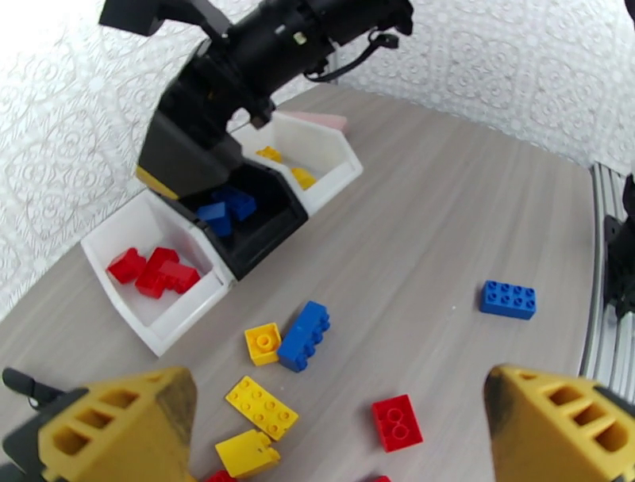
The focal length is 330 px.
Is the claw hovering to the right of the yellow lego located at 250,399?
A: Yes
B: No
A: Yes
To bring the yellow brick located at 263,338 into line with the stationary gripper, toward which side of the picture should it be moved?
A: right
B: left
A: right
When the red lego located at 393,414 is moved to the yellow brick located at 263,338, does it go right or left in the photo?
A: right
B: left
B: left
